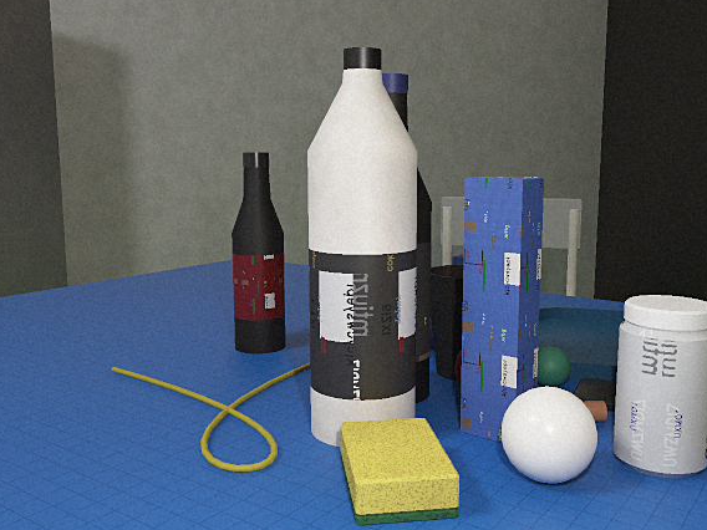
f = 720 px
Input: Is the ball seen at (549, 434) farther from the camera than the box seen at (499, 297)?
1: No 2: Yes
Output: 1
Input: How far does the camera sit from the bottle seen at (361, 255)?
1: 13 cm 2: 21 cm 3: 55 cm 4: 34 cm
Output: 3
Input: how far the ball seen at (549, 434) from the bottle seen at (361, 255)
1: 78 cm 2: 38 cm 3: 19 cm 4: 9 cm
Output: 3
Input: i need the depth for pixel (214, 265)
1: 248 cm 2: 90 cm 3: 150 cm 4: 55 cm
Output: 3
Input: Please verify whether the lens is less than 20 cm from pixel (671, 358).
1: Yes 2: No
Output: 2
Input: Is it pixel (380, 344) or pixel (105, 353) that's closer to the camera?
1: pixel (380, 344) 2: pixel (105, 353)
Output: 1
